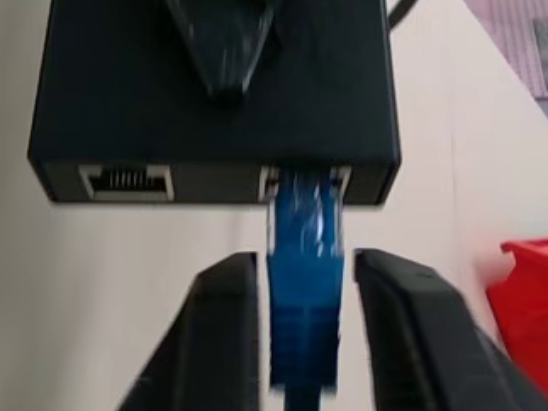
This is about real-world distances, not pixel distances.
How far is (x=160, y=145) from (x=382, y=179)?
0.119 feet

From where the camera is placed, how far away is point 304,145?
0.105m

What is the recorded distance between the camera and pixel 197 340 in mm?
73

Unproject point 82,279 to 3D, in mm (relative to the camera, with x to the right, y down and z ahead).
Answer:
(-59, 23, 205)

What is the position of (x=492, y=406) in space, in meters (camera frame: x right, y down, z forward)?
(0.021, 0.019, 0.065)

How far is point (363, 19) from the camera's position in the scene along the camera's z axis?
11.6 centimetres

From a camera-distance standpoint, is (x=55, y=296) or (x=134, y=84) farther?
(x=55, y=296)

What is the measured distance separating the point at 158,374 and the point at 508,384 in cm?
3.6

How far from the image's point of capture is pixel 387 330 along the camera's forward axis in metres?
0.081

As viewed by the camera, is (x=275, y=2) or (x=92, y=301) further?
(x=92, y=301)

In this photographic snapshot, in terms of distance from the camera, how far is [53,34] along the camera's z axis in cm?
10.4

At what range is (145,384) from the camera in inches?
2.80

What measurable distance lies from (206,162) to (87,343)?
115mm

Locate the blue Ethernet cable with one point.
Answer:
(306, 265)

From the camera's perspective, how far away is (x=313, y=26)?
113 millimetres

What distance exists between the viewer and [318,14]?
0.375 feet

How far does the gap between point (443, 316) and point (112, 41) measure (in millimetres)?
66

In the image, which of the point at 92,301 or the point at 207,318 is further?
the point at 92,301
